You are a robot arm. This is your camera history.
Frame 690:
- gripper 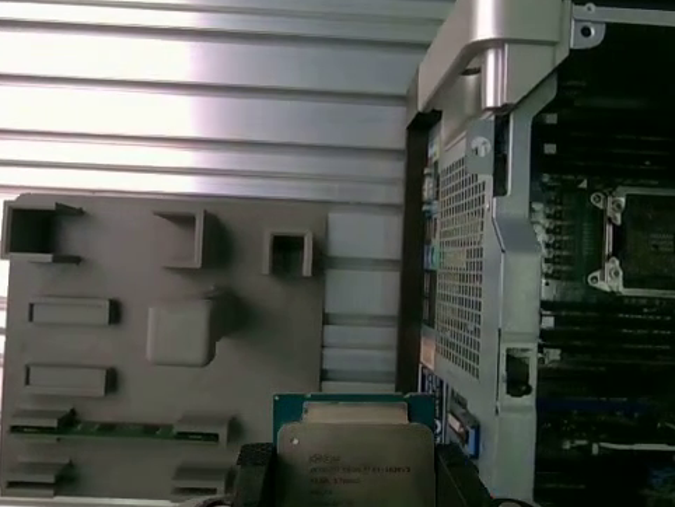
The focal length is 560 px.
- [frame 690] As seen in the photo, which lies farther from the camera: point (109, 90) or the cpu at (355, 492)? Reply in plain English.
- Looks like point (109, 90).
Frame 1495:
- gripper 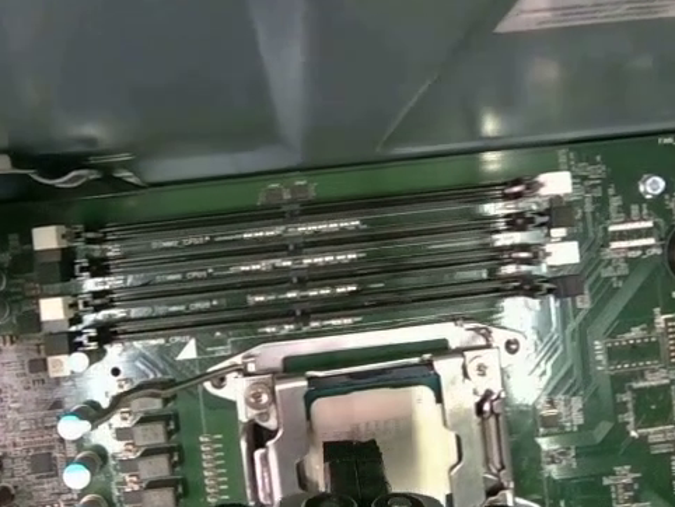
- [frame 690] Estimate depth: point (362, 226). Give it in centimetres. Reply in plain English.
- Looks like 40.0 centimeters.
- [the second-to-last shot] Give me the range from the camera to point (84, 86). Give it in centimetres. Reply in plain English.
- It's about 39.1 centimeters away.
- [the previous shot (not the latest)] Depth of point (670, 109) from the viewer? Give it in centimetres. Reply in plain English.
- It's 38.9 centimeters away.
